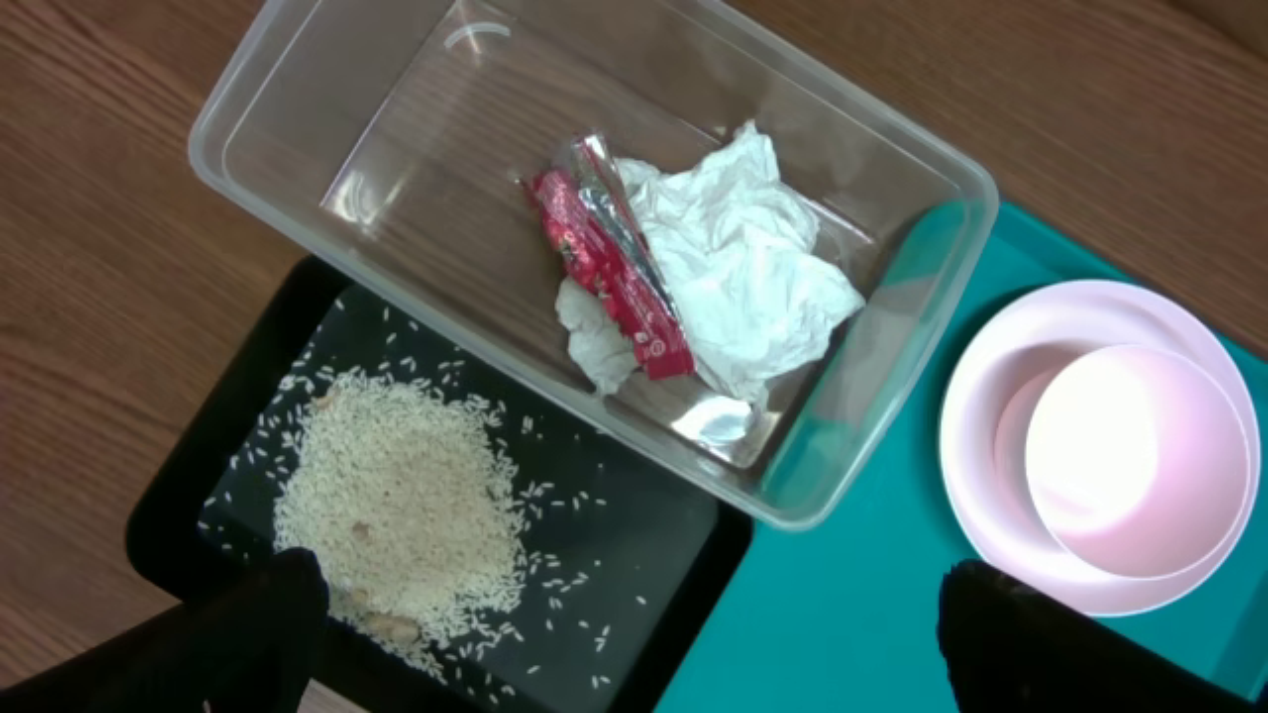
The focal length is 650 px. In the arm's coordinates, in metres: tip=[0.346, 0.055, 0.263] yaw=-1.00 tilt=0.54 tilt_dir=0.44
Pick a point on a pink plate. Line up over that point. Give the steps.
Pink plate: at (1084, 315)
Where the gripper would land: (598, 455)
Gap right in the picture ~ 0.281 m
Gap up in the picture ~ 0.082 m
Picture right, in the arm's axes = (cos(yaw), sin(yaw)) = (cos(-1.00), sin(-1.00)) = (0.540, -0.841)
Picture up, in the arm's axes = (-sin(yaw), cos(yaw)) = (0.841, 0.540)
Move = gap right * picture right + gap up * picture up = 0.281 * (0.540, -0.841) + 0.082 * (0.841, 0.540) = (0.221, -0.192) m
Goal = tip + move = (0.346, 0.055) + (0.221, -0.192) = (0.567, -0.137) m
Distance to move = sqrt(0.221**2 + (-0.192)**2) = 0.293 m
Already lined up (within 0.02 m)? 0.293 >= 0.02, so no
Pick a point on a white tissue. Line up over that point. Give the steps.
White tissue: at (763, 298)
Where the gripper would land: (598, 455)
Gap right in the picture ~ 0.087 m
Gap up in the picture ~ 0.087 m
Picture right, in the arm's axes = (cos(yaw), sin(yaw)) = (cos(-1.00), sin(-1.00)) = (0.540, -0.841)
Picture up, in the arm's axes = (-sin(yaw), cos(yaw)) = (0.841, 0.540)
Move = gap right * picture right + gap up * picture up = 0.087 * (0.540, -0.841) + 0.087 * (0.841, 0.540) = (0.120, -0.026) m
Goal = tip + move = (0.346, 0.055) + (0.120, -0.026) = (0.466, 0.029) m
Distance to move = sqrt(0.120**2 + (-0.026)**2) = 0.123 m
Already lined up (within 0.02 m)? 0.123 >= 0.02, so no
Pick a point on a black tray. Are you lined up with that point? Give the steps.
Black tray: at (666, 537)
Where the gripper would land: (598, 455)
Gap right in the picture ~ 0.038 m
Gap up in the picture ~ -0.046 m
Picture right, in the arm's axes = (cos(yaw), sin(yaw)) = (cos(-1.00), sin(-1.00)) = (0.540, -0.841)
Picture up, in the arm's axes = (-sin(yaw), cos(yaw)) = (0.841, 0.540)
Move = gap right * picture right + gap up * picture up = 0.038 * (0.540, -0.841) + (-0.046) * (0.841, 0.540) = (-0.018, -0.057) m
Goal = tip + move = (0.346, 0.055) + (-0.018, -0.057) = (0.328, -0.002) m
Distance to move = sqrt((-0.018)**2 + (-0.057)**2) = 0.060 m
Lined up (within 0.02 m)? 0.060 >= 0.02, so no
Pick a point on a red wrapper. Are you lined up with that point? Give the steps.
Red wrapper: at (597, 238)
Where the gripper would land: (598, 455)
Gap right in the picture ~ -0.003 m
Gap up in the picture ~ 0.111 m
Picture right, in the arm's axes = (cos(yaw), sin(yaw)) = (cos(-1.00), sin(-1.00)) = (0.540, -0.841)
Picture up, in the arm's axes = (-sin(yaw), cos(yaw)) = (0.841, 0.540)
Move = gap right * picture right + gap up * picture up = -0.003 * (0.540, -0.841) + 0.111 * (0.841, 0.540) = (0.092, 0.062) m
Goal = tip + move = (0.346, 0.055) + (0.092, 0.062) = (0.438, 0.117) m
Distance to move = sqrt(0.092**2 + 0.062**2) = 0.111 m
Lined up (within 0.02 m)? 0.111 >= 0.02, so no
